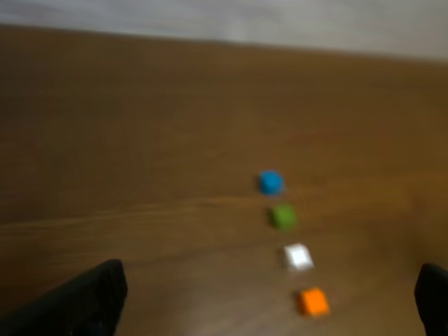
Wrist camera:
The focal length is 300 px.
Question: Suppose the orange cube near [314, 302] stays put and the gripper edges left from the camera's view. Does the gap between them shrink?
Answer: no

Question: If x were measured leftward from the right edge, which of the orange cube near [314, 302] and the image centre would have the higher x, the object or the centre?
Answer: the centre

